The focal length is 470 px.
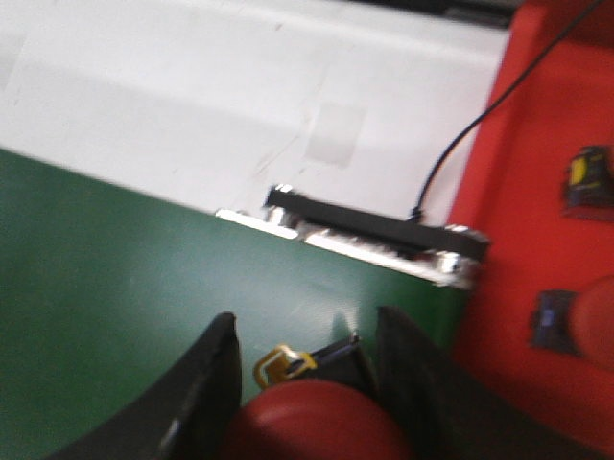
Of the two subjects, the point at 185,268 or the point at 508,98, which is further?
the point at 508,98

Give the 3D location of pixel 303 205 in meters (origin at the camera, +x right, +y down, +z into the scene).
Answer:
(0.000, -0.007, 0.242)

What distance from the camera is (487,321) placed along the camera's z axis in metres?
0.260

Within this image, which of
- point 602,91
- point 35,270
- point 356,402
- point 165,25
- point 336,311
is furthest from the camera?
point 165,25

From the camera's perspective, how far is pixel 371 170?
0.294m

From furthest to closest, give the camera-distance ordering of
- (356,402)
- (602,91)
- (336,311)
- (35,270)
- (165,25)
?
(165,25)
(602,91)
(35,270)
(336,311)
(356,402)

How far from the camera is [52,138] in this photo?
34.0 centimetres

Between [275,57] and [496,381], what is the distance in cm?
24.2

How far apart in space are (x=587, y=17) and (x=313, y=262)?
20.4 cm

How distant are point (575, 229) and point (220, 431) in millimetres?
238

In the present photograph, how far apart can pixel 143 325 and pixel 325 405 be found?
6.30 inches

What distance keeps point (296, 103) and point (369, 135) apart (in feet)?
0.178

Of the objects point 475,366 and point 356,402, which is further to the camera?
point 475,366

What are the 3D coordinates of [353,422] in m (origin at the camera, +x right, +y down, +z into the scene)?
(0.009, 0.037, 0.087)

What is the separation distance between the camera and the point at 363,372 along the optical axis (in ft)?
0.431

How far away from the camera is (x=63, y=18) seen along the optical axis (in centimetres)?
36.0

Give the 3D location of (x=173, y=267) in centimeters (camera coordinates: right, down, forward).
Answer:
(-6.3, 2.4, 22.9)

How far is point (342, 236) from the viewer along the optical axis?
8.79 inches

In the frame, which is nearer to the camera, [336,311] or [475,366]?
[336,311]

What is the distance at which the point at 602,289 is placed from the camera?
18.8 centimetres

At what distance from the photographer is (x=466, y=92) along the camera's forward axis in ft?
0.965

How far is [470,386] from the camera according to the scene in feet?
0.262

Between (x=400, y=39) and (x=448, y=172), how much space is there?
0.096m
